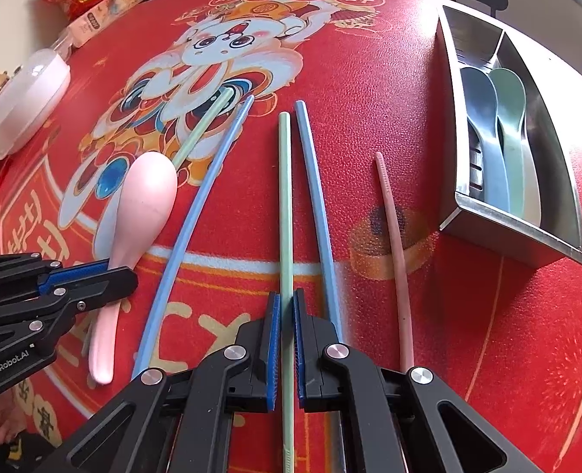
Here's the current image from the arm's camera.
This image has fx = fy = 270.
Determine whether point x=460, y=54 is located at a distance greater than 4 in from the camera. yes
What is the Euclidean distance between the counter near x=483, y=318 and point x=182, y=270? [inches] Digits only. 6.7
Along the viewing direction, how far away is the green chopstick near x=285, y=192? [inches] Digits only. 5.8
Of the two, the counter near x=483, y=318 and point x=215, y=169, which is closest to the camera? counter near x=483, y=318
